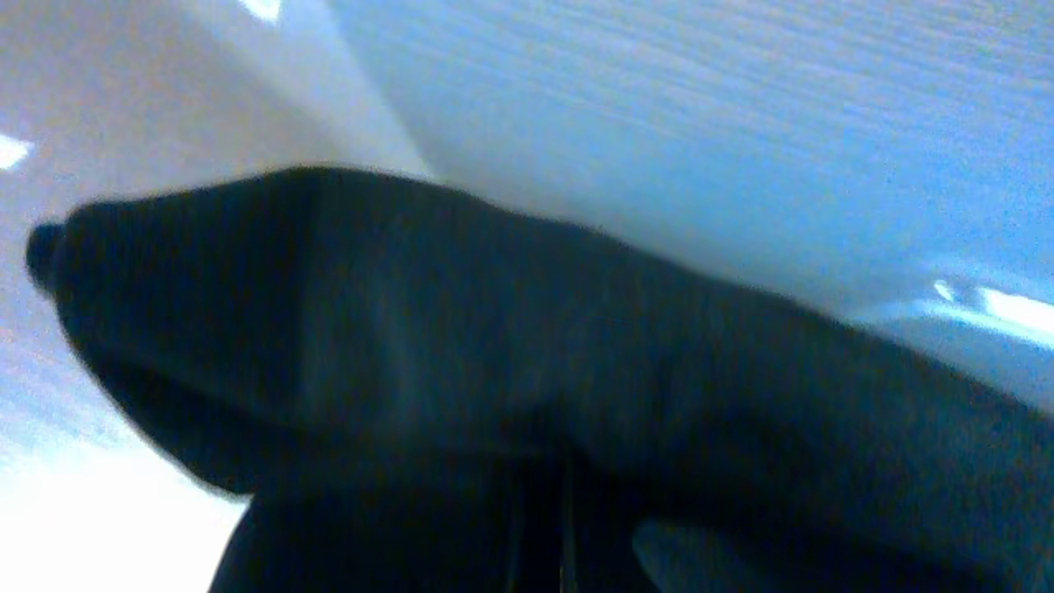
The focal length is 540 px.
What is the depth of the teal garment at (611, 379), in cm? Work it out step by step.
Physical size: about 26.1 cm
Edge pixels: (97, 379), (970, 379)
Apparent size = 970 - 97 = 873 px
Distance = focal length * physical size / apparent size = 540 * 26.1 / 873 = 16.1 cm
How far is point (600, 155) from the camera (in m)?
0.156
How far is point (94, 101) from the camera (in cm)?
19.0
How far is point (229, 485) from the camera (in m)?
0.168
